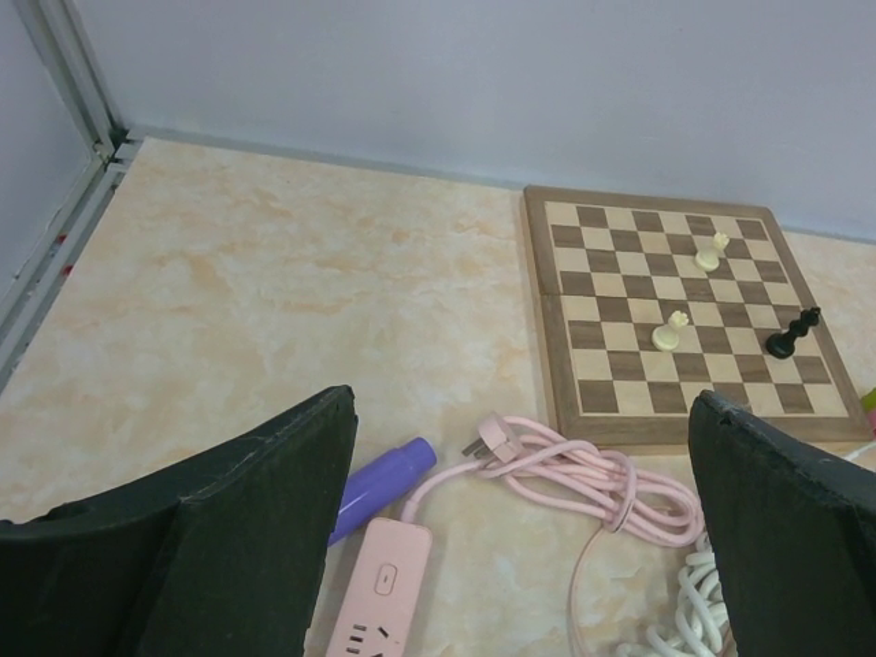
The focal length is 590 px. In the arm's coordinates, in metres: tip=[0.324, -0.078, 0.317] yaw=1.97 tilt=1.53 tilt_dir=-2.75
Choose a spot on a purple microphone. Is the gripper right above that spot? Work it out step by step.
Purple microphone: pixel (388, 478)
Spot straight below the gripper: (424, 635)
Error right in the image ≈ -0.036 m
Error up in the image ≈ 0.092 m
Image right, in the arm's axes = (cos(yaw), sin(yaw)) = (cos(1.97), sin(1.97)) = (-0.389, 0.921)
Image up, in the arm's axes = (-sin(yaw), cos(yaw)) = (-0.921, -0.389)
Move = error right × image right + error up × image up = -0.036 × (-0.389, 0.921) + 0.092 × (-0.921, -0.389) = (-0.071, -0.069) m
Target = tip + move = (0.324, -0.078) + (-0.071, -0.069) = (0.253, -0.147) m
Distance to move = √((-0.071)² + (-0.069)²) = 0.099 m
Lined up (within 0.02 m)? 0.099 ≥ 0.02, so no
